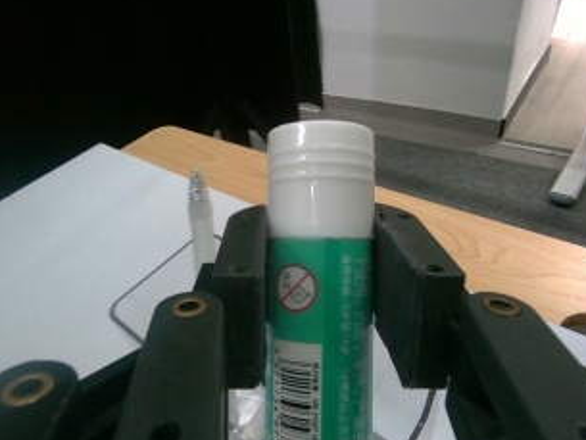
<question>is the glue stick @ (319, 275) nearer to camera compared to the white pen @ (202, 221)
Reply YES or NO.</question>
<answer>YES.</answer>
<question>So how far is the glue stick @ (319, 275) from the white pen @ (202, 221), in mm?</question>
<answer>123</answer>
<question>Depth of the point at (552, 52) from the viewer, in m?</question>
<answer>2.000</answer>
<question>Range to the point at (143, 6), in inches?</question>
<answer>45.1</answer>
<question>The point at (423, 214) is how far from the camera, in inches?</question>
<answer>14.7</answer>
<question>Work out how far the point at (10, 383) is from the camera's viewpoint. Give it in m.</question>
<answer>0.055</answer>
